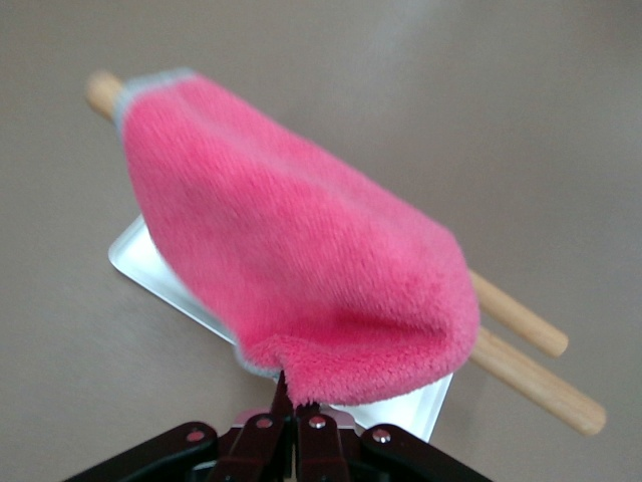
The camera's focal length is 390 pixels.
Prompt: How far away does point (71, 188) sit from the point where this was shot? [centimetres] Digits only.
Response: 25.9

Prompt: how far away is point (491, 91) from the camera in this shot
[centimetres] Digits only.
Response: 41.8

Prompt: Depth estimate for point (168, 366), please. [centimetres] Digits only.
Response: 23.8

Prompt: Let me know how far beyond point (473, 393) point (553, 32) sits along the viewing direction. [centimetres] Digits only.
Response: 21.1

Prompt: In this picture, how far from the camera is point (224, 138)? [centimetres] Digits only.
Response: 14.7

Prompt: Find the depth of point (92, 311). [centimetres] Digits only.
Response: 23.6

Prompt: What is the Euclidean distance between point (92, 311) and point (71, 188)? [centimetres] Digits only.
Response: 8.7

